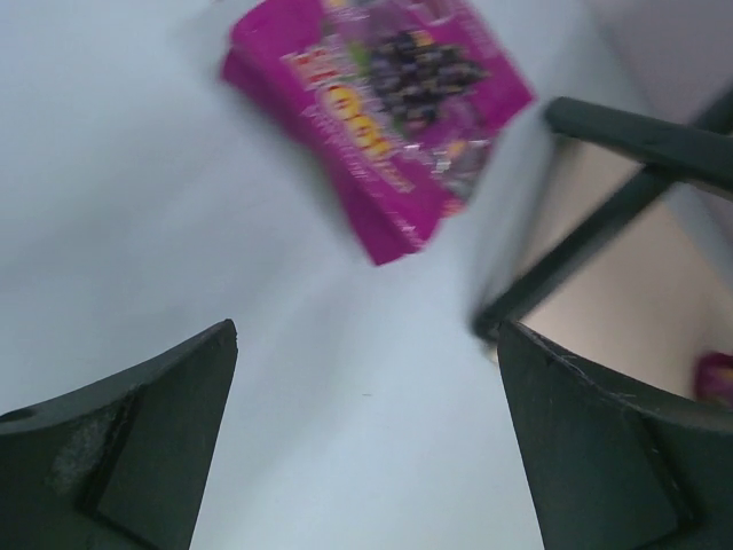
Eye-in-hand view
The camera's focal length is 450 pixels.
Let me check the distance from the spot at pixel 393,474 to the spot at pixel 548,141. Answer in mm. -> ~303 millimeters
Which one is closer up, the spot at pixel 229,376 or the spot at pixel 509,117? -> The spot at pixel 229,376
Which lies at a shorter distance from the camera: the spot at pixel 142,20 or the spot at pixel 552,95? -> The spot at pixel 142,20
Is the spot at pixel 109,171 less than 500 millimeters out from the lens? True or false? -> True
